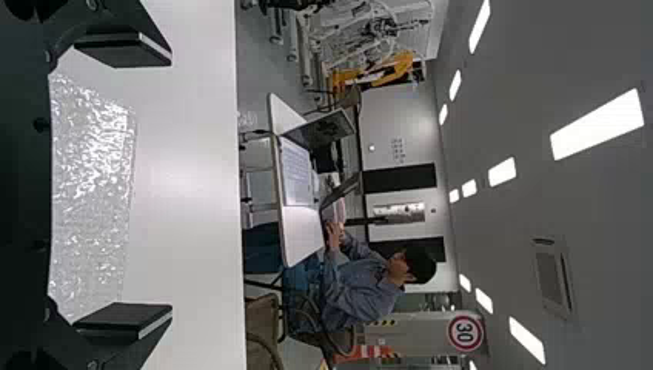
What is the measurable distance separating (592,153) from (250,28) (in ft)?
9.97

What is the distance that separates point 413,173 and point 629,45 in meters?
4.94

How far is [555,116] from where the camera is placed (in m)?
3.23

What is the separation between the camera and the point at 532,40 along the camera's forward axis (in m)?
3.58

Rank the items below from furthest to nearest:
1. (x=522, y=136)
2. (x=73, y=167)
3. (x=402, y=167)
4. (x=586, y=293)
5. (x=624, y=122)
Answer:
(x=402, y=167), (x=522, y=136), (x=586, y=293), (x=624, y=122), (x=73, y=167)

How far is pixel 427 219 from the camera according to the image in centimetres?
727.2

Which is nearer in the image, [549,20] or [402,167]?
[549,20]

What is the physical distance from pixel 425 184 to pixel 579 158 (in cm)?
429.1

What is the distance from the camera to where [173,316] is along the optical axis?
1.255ft

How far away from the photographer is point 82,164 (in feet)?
0.87

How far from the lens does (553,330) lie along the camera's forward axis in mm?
3586

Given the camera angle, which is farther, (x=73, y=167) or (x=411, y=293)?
(x=411, y=293)

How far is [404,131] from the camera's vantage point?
23.187 ft

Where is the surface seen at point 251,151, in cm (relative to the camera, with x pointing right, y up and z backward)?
(-57.4, 23.0, -242.1)

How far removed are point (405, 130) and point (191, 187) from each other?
6.94m

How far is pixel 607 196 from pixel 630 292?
702mm

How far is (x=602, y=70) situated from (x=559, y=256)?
1797mm

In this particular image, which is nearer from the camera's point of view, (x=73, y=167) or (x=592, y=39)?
(x=73, y=167)

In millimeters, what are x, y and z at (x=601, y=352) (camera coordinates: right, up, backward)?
(2279, -1423, -2800)

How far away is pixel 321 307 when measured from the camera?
1.74m

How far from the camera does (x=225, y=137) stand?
55.6 centimetres

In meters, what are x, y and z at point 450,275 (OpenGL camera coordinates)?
(2.658, -2.041, -7.428)

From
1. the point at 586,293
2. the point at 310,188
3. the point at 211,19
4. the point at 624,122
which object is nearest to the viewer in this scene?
the point at 211,19
